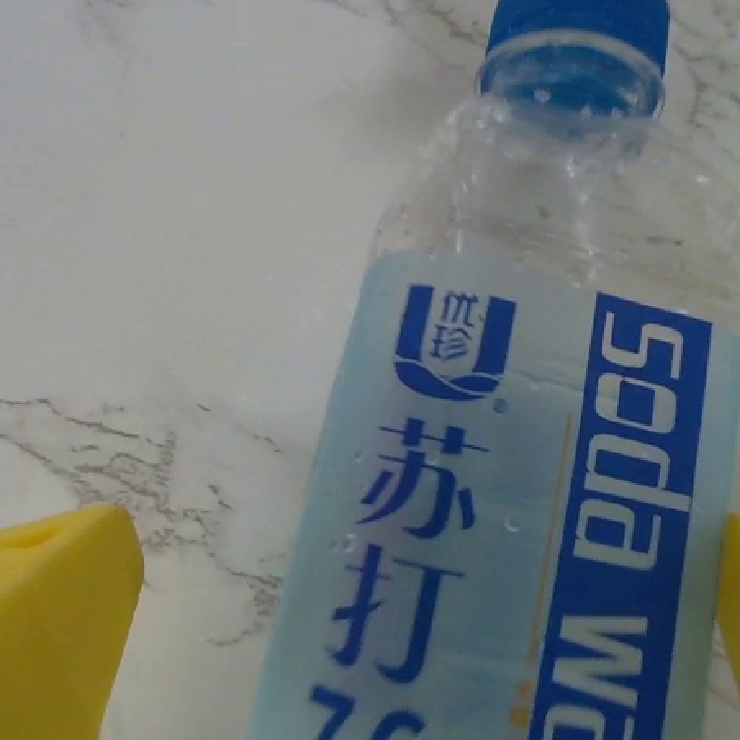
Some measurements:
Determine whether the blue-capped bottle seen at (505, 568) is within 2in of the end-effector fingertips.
Yes
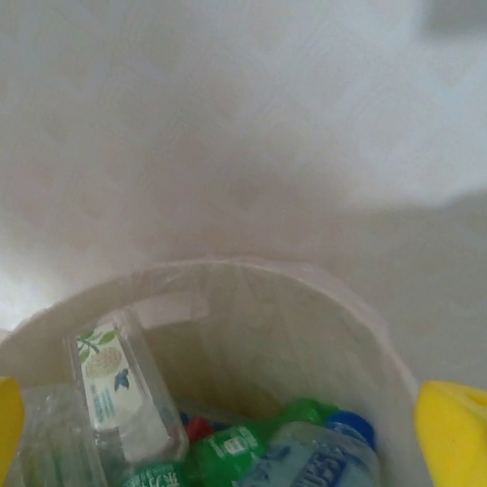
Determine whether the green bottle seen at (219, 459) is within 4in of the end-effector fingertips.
No
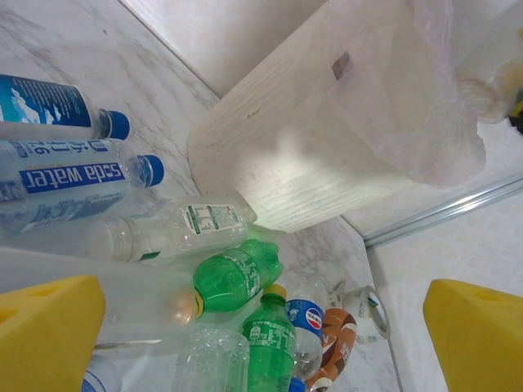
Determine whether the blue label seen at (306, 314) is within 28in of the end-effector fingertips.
Yes
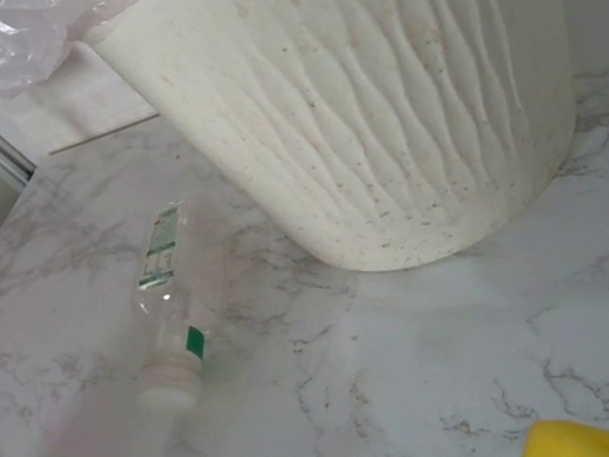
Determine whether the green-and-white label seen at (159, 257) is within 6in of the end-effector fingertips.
No
